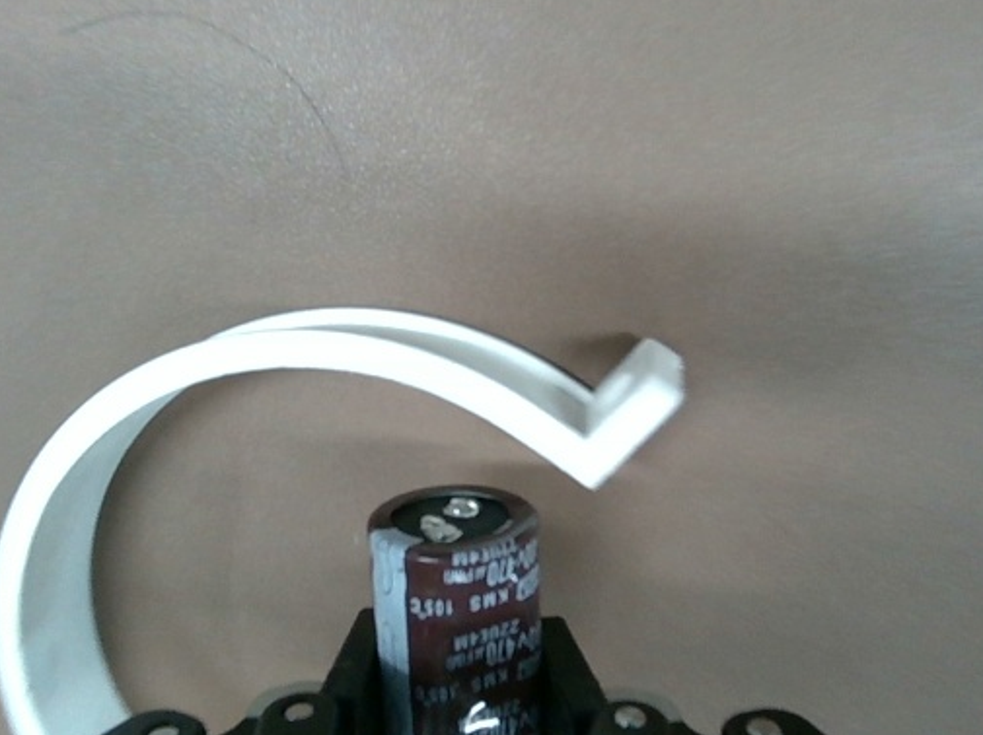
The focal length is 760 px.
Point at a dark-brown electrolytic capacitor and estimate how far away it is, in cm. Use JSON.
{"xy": [454, 660], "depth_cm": 12.5}
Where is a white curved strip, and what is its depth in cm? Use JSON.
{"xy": [279, 352], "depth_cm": 14.0}
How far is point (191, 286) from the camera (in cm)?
16.5
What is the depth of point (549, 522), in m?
0.171
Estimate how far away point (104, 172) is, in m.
0.160
